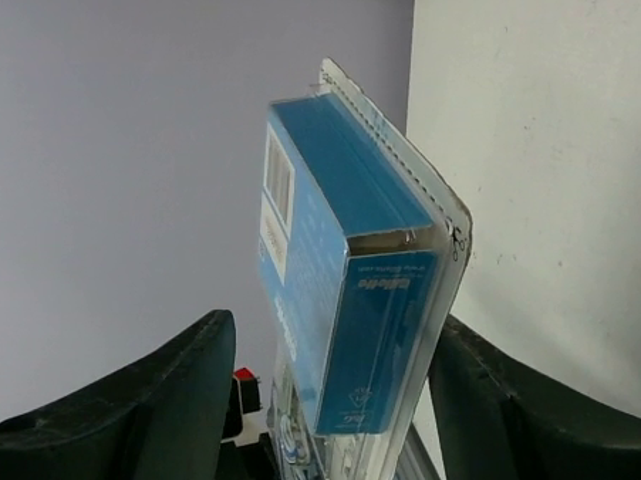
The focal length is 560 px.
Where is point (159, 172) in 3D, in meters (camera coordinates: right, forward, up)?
(-0.169, 0.592, 0.071)

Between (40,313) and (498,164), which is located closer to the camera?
(498,164)

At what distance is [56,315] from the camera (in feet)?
2.05

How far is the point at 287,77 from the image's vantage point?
22.89 inches

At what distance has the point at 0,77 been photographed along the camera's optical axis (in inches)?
21.12

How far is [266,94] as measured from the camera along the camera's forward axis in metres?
0.58

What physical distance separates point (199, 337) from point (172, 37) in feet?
1.64

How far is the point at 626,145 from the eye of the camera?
0.26 m

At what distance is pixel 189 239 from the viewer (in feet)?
2.04

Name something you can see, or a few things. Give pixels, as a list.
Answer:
- clear blister pack [341,287]

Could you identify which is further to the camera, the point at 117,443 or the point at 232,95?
the point at 232,95

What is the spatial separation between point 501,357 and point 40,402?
686 millimetres

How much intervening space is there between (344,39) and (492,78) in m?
0.23

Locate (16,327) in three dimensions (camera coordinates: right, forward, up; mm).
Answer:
(-337, 622, -97)

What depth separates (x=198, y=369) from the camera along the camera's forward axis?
0.366ft

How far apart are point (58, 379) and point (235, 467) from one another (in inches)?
16.75

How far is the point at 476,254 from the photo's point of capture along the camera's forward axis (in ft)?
1.38

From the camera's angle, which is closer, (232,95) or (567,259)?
(567,259)
